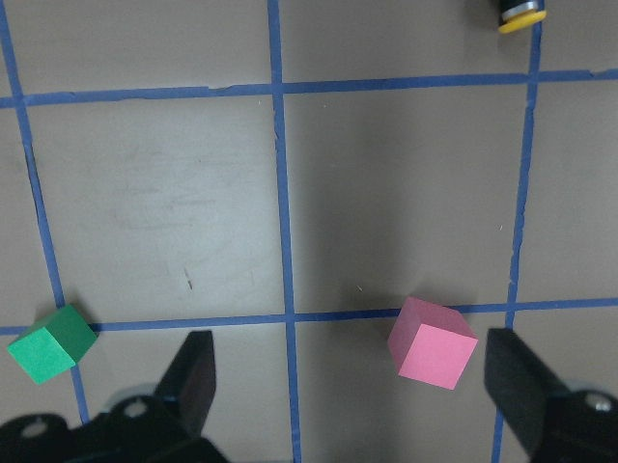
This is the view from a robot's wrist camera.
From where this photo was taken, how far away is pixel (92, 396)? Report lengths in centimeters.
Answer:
51.1 centimeters.
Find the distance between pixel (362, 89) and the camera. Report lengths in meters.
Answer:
0.422 meters.
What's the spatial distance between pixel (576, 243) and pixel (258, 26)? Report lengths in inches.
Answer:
15.2 inches.
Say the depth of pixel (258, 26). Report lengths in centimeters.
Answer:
40.4 centimeters.
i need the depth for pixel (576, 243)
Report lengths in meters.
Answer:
0.472 meters.
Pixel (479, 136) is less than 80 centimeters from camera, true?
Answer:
Yep.
